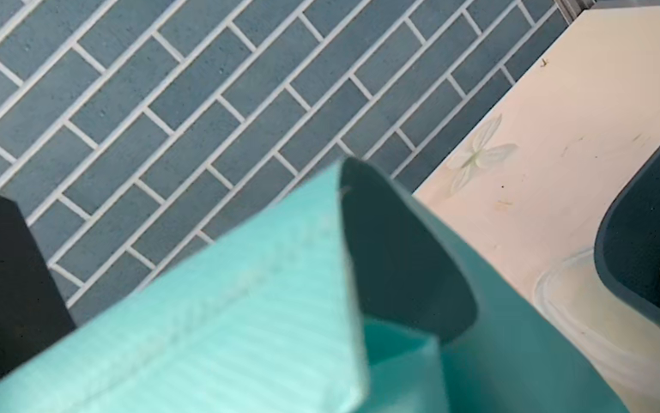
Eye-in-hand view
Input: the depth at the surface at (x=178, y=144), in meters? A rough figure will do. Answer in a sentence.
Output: From the lens, the surface at (x=178, y=144) is about 0.74 meters away.
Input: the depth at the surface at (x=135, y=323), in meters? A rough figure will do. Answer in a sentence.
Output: From the lens, the surface at (x=135, y=323) is about 0.09 meters away.
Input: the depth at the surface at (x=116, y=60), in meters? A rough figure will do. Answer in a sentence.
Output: From the lens, the surface at (x=116, y=60) is about 0.71 meters away.
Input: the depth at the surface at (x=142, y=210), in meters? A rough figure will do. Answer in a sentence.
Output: From the lens, the surface at (x=142, y=210) is about 0.75 meters away.
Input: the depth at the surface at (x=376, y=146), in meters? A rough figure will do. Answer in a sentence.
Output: From the lens, the surface at (x=376, y=146) is about 0.77 meters away.
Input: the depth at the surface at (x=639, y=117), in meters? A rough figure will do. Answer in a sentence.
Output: From the lens, the surface at (x=639, y=117) is about 0.44 meters away.
